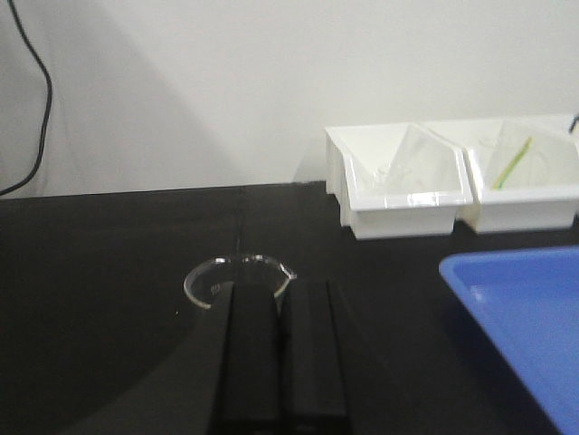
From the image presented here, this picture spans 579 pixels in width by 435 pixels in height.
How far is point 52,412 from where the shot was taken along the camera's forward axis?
345 millimetres

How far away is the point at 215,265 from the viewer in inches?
13.96

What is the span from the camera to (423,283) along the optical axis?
1.608ft

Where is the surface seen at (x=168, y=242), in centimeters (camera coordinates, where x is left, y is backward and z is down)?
(15.8, -61.6, 6.4)

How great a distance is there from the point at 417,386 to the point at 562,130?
607 millimetres

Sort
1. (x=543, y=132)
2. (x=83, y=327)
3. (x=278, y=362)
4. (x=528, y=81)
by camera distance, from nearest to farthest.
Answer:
(x=278, y=362)
(x=83, y=327)
(x=543, y=132)
(x=528, y=81)

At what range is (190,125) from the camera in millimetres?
794

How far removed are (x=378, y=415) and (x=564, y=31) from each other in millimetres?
912

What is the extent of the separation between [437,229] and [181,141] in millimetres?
462

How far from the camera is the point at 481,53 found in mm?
784

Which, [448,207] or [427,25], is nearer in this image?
[448,207]

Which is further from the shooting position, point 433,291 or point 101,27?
point 101,27

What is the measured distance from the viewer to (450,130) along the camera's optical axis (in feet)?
2.492

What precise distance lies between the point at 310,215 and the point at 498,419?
1.320 feet

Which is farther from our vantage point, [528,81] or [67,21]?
[528,81]

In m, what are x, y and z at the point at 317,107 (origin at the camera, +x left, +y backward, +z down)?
(-0.062, -0.798, -0.159)

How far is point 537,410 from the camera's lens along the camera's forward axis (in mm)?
324

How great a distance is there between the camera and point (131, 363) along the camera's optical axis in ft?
1.287

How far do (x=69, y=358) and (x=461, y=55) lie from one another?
74.1 centimetres

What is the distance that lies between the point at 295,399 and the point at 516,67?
871 millimetres

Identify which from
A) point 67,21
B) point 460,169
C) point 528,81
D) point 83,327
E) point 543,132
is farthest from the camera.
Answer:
point 528,81

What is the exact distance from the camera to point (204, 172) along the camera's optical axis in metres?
0.826

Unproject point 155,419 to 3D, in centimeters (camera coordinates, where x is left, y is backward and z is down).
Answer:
(1.8, -6.4, 3.1)
